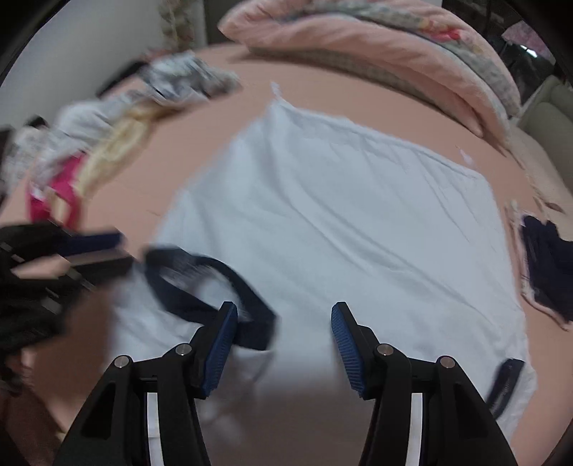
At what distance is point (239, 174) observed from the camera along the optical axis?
199mm

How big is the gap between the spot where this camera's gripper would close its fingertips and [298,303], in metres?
0.012

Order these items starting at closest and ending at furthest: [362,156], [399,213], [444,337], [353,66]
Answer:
1. [444,337]
2. [399,213]
3. [362,156]
4. [353,66]

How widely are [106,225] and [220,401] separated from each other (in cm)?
18.9

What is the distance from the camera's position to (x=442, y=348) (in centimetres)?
12.1

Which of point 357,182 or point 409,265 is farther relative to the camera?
point 357,182

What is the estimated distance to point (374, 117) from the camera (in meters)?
0.285

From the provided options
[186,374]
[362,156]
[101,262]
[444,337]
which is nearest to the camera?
[186,374]

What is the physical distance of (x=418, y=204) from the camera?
0.191 m

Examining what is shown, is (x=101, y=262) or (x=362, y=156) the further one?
(x=362, y=156)

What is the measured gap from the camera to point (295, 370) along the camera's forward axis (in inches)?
4.61

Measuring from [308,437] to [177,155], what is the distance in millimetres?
288

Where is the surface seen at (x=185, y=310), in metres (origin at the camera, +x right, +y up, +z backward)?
(-0.065, -0.040, -0.126)

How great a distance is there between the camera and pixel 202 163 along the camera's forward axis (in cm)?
20.8

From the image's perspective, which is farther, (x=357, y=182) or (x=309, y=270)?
(x=357, y=182)

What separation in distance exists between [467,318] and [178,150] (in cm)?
34.2

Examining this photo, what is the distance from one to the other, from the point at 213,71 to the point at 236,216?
13.35 inches

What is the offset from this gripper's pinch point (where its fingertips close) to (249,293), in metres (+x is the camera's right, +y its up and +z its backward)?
(-0.025, 0.008, -0.007)

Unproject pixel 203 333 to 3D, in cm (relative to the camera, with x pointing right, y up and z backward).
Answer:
(-3.6, -3.6, -8.5)

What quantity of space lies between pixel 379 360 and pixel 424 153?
29.1cm

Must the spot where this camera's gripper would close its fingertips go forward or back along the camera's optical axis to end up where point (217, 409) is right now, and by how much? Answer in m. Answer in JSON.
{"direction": "back", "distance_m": 0.028}

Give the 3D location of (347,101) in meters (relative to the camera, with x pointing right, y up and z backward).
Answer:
(0.105, 0.254, -0.312)

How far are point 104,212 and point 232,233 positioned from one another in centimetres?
15.4

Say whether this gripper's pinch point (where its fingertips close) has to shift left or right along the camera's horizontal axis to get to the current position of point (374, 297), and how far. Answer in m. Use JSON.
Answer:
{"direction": "right", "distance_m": 0.059}

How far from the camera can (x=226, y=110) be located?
0.911 feet

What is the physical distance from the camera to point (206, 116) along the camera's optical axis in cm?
26.8

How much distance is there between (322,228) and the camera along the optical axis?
0.169 meters
